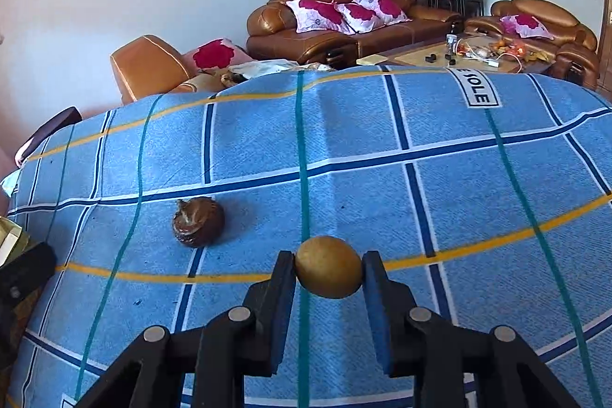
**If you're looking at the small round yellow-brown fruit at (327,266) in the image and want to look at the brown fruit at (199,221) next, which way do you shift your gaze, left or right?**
Left.

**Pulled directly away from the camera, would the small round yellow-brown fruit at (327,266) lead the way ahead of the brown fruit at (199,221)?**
No.

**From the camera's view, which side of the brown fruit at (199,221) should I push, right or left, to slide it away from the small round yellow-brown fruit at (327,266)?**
Right.

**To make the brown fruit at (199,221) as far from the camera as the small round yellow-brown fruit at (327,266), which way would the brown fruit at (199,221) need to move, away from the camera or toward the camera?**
Toward the camera.

